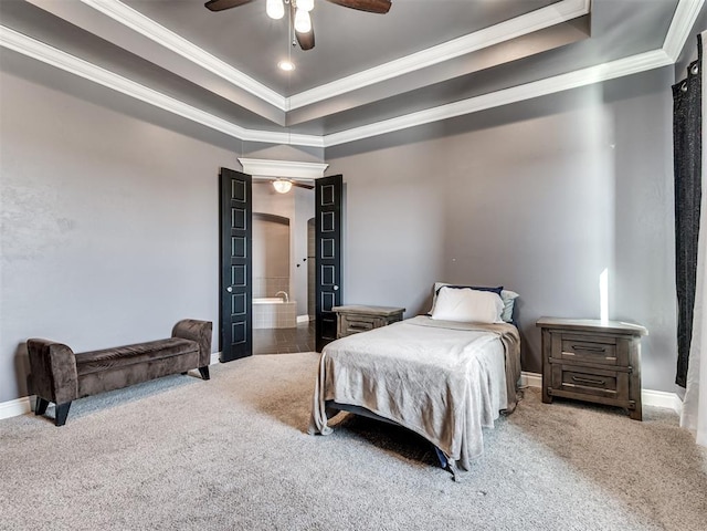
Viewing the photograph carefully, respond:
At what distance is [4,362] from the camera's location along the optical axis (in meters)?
2.85

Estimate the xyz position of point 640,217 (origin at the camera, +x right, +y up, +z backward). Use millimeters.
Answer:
(2511, 421, -3129)

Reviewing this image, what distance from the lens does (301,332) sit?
22.2 feet

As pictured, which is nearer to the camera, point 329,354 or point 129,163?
point 329,354

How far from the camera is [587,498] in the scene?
71.0 inches

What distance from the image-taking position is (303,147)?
5.24 metres

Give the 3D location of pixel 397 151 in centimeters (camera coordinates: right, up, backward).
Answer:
(57, 148, -463)

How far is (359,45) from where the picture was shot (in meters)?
3.47

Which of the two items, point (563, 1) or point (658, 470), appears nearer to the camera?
point (658, 470)

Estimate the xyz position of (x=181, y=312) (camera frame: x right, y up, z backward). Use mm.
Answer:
(-2013, -550, -4188)

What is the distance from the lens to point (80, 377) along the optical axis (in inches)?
112

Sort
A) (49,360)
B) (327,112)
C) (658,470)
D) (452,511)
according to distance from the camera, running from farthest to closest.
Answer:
(327,112)
(49,360)
(658,470)
(452,511)

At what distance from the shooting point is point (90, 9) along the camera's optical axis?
9.12 feet

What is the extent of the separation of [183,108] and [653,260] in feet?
16.4

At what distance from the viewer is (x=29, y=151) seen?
117 inches

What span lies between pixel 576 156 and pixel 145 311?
463 cm

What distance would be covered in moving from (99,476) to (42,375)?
1270mm

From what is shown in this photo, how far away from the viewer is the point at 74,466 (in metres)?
2.12

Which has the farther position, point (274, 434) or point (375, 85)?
point (375, 85)

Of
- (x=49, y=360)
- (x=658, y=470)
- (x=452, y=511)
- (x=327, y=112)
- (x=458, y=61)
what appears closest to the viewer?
(x=452, y=511)

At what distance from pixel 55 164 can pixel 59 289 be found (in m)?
1.10

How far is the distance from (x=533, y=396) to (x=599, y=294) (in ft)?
3.67

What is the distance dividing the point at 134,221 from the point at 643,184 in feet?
16.0
